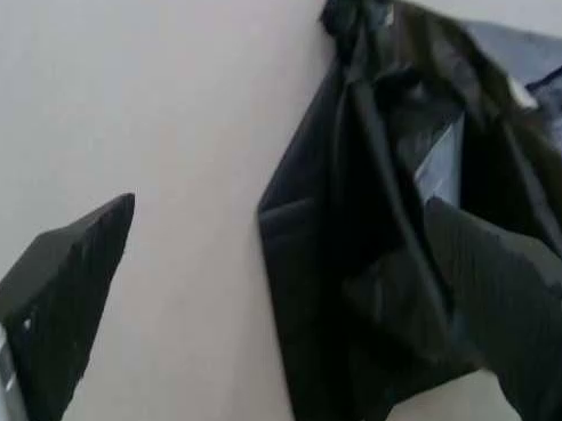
- What's the camera depth reading for pixel (105, 379), in millimetres? Roughly is fine. Tell me briefly.
- Looking through the camera, pixel (105, 379) is about 421 mm away.
- What depth would a depth sensor at the camera report for pixel (120, 127), in millimetres? Roughly is fine. Tell me briefly.
- Pixel (120, 127) is at a depth of 393 mm.
- Is pixel (425, 379) out past 1000 mm from the camera?
- Nope
- Checking: how far is pixel (45, 119) from my camera right now, in millimetres? Roughly is fine. Tell me briefly.
- The distance from the camera to pixel (45, 119) is 370 mm.
- camera to pixel (277, 146) distance pls
[millimetres] Roughly is fine. Tell me briefly.
- Pixel (277, 146) sits 444 mm from the camera.
- How far is pixel (277, 146) located from pixel (321, 153), in millimetres? Roughly is fine. Tell me briefly.
- Measured in 3D, the distance from pixel (277, 146) to pixel (321, 153) is 58 mm.
- Not the pixel distance, the real one: how far is pixel (291, 57) from pixel (45, 119), in millimetres? Roughly is fine. Tell me briefly.
- From pixel (291, 57) to pixel (45, 119) it is 278 mm.
